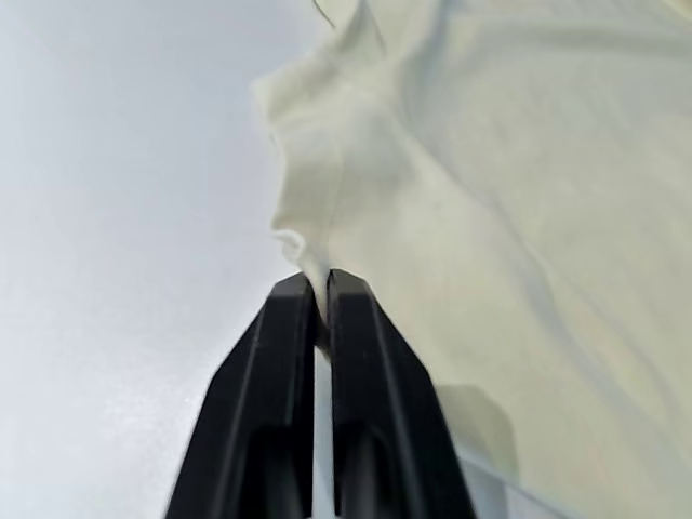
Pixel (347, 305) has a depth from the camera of 74 mm.
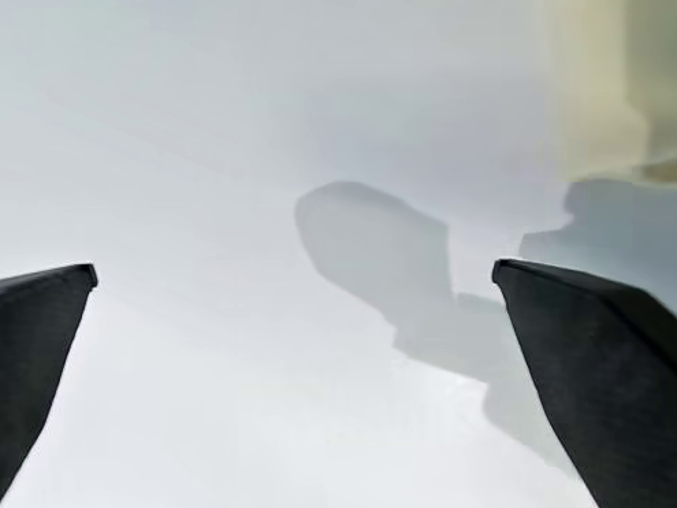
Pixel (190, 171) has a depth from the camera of 185 mm.
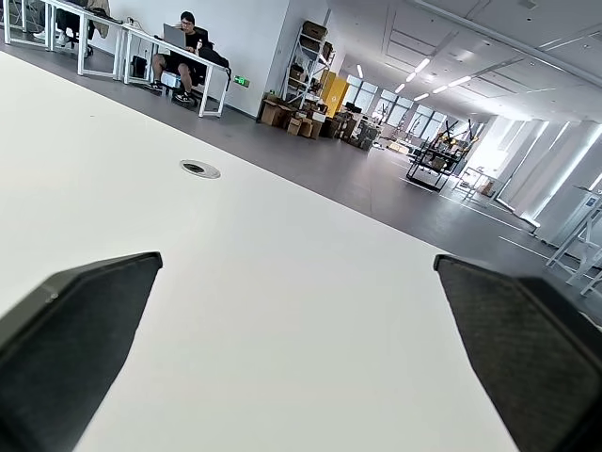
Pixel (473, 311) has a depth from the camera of 79 mm.
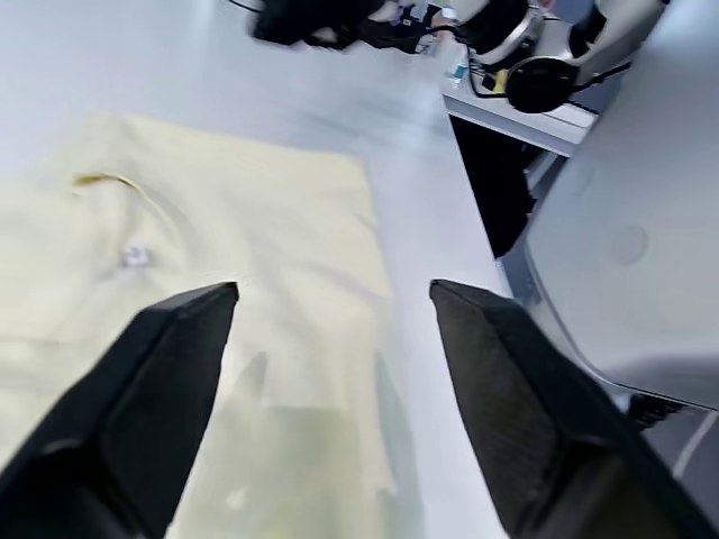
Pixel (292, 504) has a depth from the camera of 137 mm.
